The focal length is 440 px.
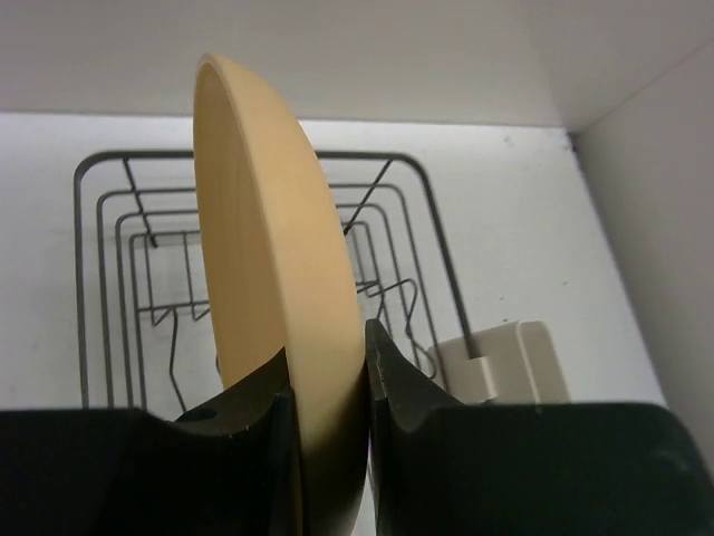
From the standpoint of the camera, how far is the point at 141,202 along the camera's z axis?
0.361 meters

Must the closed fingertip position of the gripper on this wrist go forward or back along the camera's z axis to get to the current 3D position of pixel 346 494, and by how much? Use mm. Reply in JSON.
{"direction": "back", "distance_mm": 55}

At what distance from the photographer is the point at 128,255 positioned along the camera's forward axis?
36.2cm

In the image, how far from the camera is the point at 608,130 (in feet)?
2.022

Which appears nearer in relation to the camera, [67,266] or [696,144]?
[67,266]

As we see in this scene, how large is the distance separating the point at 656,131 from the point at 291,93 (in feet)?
1.533

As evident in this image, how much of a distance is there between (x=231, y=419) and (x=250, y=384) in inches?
0.81

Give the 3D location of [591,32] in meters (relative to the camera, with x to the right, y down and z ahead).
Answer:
(0.236, -0.242, 0.443)

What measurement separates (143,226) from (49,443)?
1.253 feet

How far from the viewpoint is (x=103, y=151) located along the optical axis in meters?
0.380

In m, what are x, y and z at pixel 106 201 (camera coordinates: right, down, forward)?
(-0.213, -0.059, 0.369)

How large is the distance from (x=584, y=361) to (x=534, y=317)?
81mm

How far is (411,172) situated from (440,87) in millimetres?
94

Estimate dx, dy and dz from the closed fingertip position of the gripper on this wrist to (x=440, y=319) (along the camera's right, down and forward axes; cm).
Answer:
(8.9, 3.1, 30.6)

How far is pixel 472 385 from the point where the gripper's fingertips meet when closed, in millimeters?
215

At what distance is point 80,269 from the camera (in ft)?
1.131

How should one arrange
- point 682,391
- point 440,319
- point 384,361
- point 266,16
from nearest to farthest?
point 384,361, point 266,16, point 440,319, point 682,391

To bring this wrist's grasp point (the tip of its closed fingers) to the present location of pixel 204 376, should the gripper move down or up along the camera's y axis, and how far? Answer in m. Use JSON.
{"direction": "down", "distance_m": 0.066}

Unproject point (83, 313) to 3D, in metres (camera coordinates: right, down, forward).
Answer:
(-0.213, 0.032, 0.336)

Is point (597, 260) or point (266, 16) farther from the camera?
point (597, 260)

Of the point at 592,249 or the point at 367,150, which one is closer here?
the point at 367,150

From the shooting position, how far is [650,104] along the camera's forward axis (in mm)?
563

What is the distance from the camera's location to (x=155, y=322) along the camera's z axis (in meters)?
0.354

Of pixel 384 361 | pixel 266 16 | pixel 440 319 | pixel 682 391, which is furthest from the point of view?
pixel 682 391

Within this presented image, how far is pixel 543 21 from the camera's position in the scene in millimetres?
412

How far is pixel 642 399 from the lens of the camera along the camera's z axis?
0.527 metres

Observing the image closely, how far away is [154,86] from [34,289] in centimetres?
19.1
